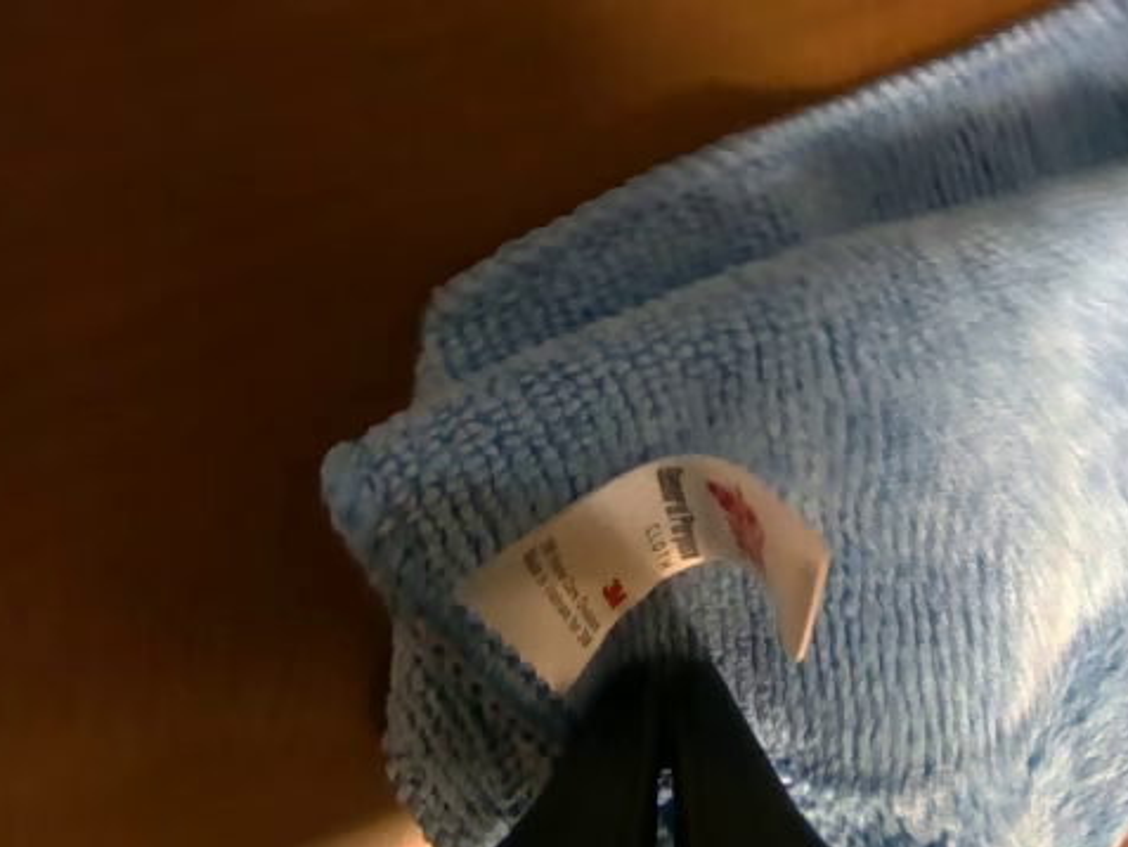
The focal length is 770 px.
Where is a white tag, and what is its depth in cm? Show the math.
Location: (682, 512)
Opposite edges: (457, 596), (825, 545)
Apparent span = √((825 - 457)² + (596 - 545)²) = 372 px
True span ≈ 4.9 cm
Distance = focal length × true span / apparent span = 770 × 4.9 / 372 = 10.1 cm
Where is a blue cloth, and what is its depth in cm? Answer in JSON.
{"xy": [1008, 299], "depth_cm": 11.3}
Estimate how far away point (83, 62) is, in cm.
6.6
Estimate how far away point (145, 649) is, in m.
0.08
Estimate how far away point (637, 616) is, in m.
0.10
